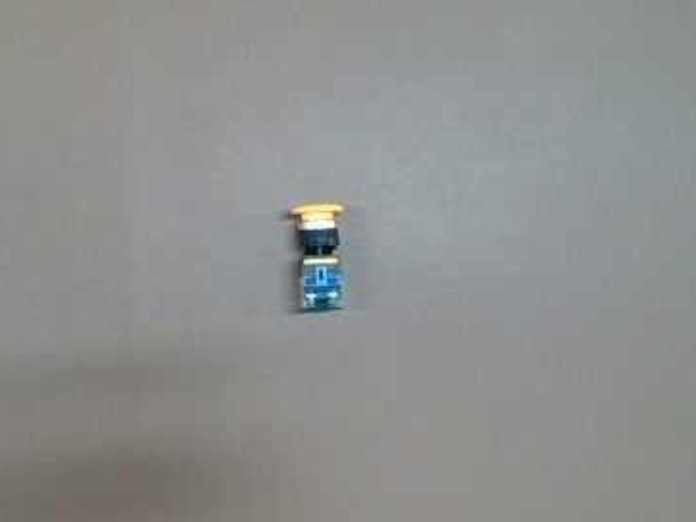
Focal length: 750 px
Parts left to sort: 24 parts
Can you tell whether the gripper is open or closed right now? No, the gripper isn't visible in this photo, so I can't tell.
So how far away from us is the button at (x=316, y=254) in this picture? I'd estimate 54.9 centimeters.
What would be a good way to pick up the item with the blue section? Grip it gently by the sides of its body and avoid pressing on its wide top.
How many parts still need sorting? 24 parts
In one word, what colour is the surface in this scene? Grey
